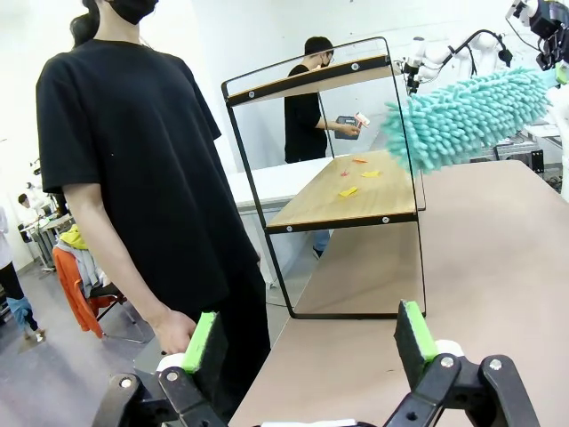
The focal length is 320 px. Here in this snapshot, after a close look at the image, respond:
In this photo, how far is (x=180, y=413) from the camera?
0.261ft

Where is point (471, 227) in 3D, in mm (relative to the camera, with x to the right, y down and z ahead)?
(388, 17, 596)

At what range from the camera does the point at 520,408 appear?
0.060 metres

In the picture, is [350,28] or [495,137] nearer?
[495,137]

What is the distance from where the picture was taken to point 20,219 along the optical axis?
170.58 inches

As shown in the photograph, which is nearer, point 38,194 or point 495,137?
point 495,137

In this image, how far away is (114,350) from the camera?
6.319 ft

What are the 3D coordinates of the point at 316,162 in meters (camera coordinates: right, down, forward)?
(0.159, -0.286, 1.612)

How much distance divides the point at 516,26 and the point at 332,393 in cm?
410.7

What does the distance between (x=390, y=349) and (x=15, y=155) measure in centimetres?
637.7

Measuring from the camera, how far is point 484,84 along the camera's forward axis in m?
0.348

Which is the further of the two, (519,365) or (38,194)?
(38,194)

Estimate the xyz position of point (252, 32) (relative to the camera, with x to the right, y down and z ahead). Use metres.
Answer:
(-0.293, -1.623, 2.478)

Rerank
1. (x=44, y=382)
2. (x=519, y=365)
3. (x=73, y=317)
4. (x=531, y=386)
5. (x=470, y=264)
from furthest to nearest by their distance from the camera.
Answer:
(x=73, y=317) → (x=44, y=382) → (x=470, y=264) → (x=519, y=365) → (x=531, y=386)

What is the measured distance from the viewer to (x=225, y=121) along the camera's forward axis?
2.041 m

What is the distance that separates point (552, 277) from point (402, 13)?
11.790ft

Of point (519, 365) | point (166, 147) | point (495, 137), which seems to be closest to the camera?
point (519, 365)

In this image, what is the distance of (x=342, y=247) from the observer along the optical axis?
669mm

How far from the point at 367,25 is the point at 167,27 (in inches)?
91.77

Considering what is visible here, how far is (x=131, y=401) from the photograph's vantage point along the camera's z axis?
3.27 inches

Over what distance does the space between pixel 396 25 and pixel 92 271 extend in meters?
3.759

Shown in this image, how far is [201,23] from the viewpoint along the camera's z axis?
1788mm

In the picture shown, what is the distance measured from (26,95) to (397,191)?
21.445ft
